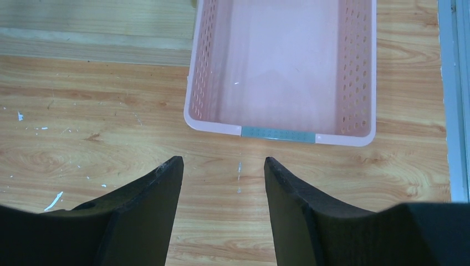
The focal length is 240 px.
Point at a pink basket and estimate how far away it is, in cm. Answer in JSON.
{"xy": [282, 70], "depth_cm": 35.3}
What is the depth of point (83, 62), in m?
0.360
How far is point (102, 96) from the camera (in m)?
0.351
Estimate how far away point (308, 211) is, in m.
0.068
